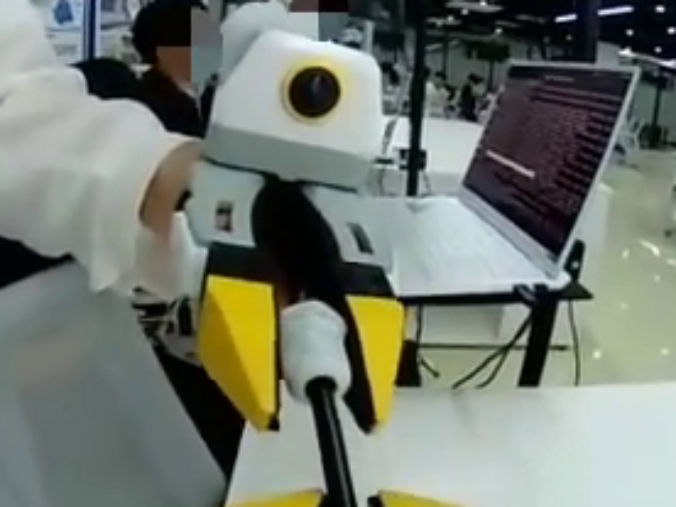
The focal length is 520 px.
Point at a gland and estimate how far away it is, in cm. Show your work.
Position in the image: (317, 341)
Edge pixels: (279, 354), (344, 346)
Span in pixels = √((344 - 279)² + (354 - 346)²) = 65 px
Real span ≈ 1.9 cm
Distance = focal length · real span / span in pixels = 520 · 1.9 / 65 = 15.2 cm
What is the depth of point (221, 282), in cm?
15.7
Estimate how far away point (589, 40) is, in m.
0.57
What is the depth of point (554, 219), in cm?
55.1
